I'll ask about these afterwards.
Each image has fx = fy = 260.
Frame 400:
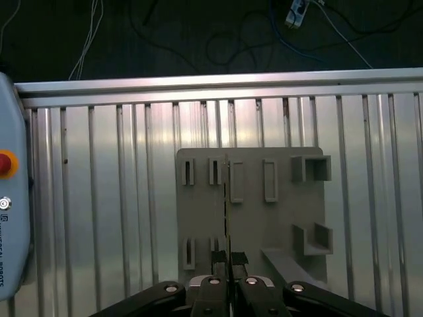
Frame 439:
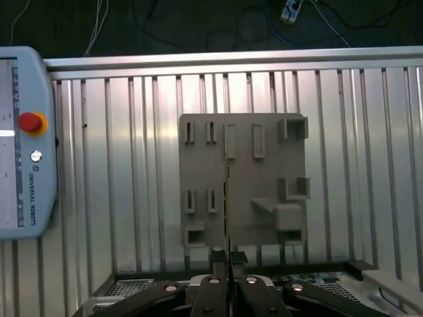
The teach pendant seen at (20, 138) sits 39.3cm from the camera.
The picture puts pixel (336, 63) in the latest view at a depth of 44.8cm.
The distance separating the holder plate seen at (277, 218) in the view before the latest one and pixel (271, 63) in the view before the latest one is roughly 105.4cm.
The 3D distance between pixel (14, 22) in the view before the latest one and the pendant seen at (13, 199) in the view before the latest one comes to 133.3cm.
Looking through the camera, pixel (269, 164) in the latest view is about 43.0cm away.
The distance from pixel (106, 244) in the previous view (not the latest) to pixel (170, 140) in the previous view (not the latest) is 17.0cm.
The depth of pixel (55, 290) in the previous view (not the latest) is 35.8cm.
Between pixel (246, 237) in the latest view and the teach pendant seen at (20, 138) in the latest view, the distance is 38.4cm.
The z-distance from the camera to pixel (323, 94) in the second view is 44.6cm.
